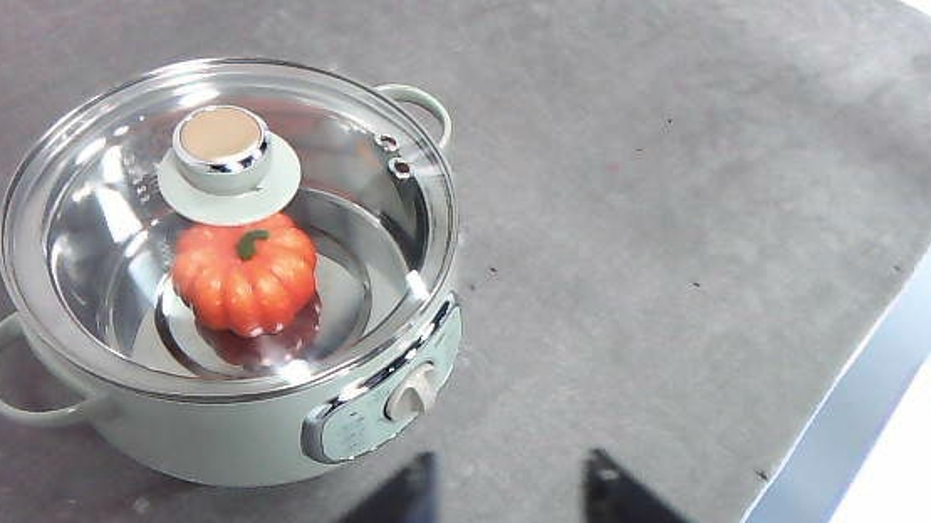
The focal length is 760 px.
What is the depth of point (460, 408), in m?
0.53
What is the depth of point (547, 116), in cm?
69.2
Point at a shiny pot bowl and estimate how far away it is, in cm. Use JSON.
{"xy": [208, 406], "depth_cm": 37.0}
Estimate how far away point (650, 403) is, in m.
0.55
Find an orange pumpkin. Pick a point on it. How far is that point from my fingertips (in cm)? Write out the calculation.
Where the fingertips would meet: at (509, 476), depth ≈ 13.3 cm
Orange pumpkin: at (247, 279), depth ≈ 43.6 cm
Forward = object depth - fingertip depth = 43.6 - 13.3 = 30.3 cm
Right of the fingertips ≈ -15.0 cm
Down from the fingertips ≈ -5.2 cm
Total distance = sqrt(forward^2 + right^2 + down^2) = sqrt(30.3^2 + (-15.0)^2 + (-5.2)^2) = 34.2 cm
